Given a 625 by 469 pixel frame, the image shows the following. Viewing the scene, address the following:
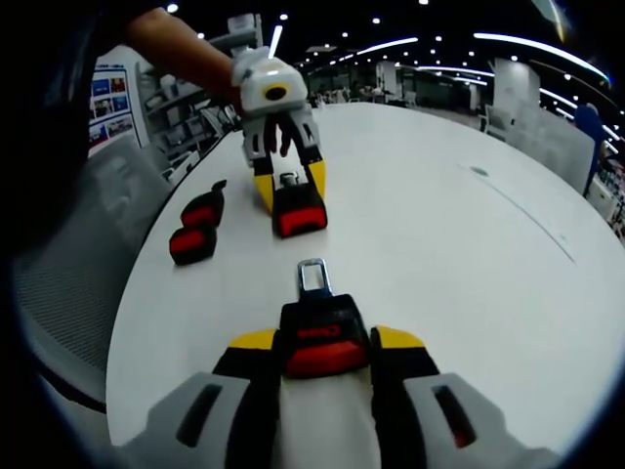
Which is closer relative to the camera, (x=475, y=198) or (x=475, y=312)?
(x=475, y=312)

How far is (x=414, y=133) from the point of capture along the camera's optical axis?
0.515m

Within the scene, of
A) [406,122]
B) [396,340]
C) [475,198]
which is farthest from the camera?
[406,122]

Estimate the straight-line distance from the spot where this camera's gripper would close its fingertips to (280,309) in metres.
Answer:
0.038

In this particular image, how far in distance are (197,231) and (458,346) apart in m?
0.243

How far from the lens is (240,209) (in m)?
0.258

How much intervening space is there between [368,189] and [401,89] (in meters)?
6.359

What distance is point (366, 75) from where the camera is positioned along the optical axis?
4.581 metres

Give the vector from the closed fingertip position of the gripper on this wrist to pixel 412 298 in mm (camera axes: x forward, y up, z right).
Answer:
(12, 19, 65)

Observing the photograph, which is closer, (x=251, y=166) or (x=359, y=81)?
(x=251, y=166)

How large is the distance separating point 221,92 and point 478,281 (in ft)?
1.285

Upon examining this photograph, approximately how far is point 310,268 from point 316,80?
271.95 inches

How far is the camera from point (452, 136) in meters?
0.516

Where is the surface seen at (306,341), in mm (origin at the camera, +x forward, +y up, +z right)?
(101, -54, -7)

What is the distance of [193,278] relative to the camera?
0.565 ft

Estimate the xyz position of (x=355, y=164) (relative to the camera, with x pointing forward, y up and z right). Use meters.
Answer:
(0.333, 0.129, 0.063)

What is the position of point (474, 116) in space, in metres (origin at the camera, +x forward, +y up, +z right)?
(3.661, 3.366, 4.230)

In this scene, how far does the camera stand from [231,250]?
0.650 feet

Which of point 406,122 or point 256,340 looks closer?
point 256,340

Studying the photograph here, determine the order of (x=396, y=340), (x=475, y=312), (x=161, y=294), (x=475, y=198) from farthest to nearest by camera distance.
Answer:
(x=475, y=198)
(x=161, y=294)
(x=475, y=312)
(x=396, y=340)

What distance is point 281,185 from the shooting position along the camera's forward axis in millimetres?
296

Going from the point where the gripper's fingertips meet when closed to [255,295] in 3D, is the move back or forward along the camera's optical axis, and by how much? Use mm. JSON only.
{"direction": "forward", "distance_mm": 29}

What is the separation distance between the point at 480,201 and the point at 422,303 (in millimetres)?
207

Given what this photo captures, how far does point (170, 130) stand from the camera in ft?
5.513

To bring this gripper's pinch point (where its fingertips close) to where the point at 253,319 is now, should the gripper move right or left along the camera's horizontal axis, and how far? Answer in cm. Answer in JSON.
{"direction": "left", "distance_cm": 5.2}

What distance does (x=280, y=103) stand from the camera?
19.3 centimetres

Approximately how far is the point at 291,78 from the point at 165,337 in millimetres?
273
